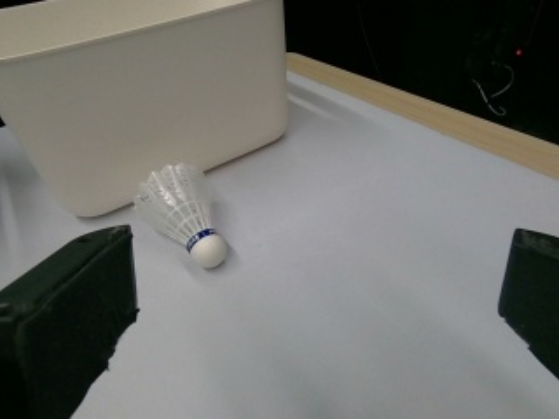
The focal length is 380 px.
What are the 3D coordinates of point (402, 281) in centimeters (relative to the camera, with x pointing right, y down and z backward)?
(8.6, 5.0, -26.4)

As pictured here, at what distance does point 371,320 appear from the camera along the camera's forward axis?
9.55 inches

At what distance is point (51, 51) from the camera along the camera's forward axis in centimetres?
24.6

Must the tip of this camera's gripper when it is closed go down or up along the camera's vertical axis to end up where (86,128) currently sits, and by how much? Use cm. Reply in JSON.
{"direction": "up", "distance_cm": 6.8}

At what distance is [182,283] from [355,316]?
0.126 metres

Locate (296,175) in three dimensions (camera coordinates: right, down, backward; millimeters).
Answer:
(16, -33, -371)

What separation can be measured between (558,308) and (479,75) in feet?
5.253

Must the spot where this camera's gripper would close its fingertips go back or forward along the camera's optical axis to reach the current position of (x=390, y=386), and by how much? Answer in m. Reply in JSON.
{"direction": "forward", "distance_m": 0.097}

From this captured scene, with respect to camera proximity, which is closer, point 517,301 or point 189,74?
point 517,301

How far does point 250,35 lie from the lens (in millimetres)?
325

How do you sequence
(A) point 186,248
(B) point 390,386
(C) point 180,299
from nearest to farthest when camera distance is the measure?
(B) point 390,386 → (C) point 180,299 → (A) point 186,248

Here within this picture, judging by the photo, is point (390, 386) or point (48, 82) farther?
point (48, 82)

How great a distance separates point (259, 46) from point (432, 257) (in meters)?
0.229

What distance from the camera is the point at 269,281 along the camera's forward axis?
27.4 cm

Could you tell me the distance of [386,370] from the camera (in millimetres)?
216

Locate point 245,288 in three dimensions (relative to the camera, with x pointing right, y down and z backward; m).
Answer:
(-0.024, 0.057, -0.271)

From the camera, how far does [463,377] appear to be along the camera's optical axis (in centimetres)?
21.0

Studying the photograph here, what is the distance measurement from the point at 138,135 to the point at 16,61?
0.314 ft

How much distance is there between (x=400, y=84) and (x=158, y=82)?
4.550 ft

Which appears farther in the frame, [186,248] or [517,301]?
[186,248]

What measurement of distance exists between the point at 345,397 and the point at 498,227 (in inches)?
7.22

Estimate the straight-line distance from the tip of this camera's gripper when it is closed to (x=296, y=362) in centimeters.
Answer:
14.1

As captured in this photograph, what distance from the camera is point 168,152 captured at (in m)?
0.340

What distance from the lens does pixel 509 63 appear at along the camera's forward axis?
4.715 feet

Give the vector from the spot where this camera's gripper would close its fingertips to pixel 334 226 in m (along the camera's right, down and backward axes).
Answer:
(0.037, 0.007, -0.200)

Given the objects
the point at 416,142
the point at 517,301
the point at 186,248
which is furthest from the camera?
the point at 416,142

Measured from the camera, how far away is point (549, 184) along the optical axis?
32.7cm
